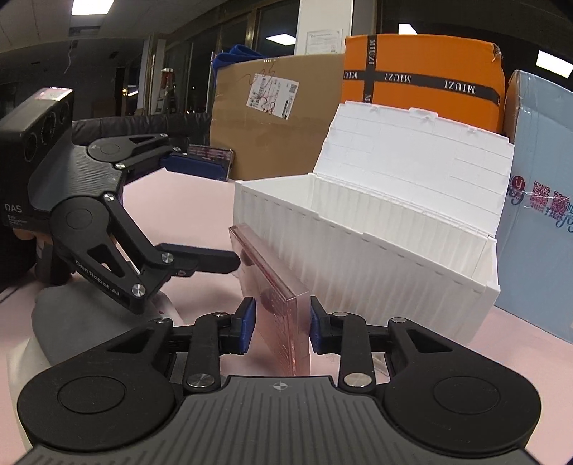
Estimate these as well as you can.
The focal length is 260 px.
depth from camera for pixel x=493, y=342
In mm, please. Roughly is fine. 186 millimeters.
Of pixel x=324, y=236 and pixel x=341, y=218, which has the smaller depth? Pixel x=324, y=236.
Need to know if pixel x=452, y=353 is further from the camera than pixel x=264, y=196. No.
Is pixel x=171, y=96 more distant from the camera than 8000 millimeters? No.
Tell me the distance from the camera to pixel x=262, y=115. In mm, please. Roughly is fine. 500 millimeters.
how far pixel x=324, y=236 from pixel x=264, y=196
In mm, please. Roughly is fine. 62 millimeters.
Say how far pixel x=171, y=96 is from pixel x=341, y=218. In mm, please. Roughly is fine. 4489 millimeters.
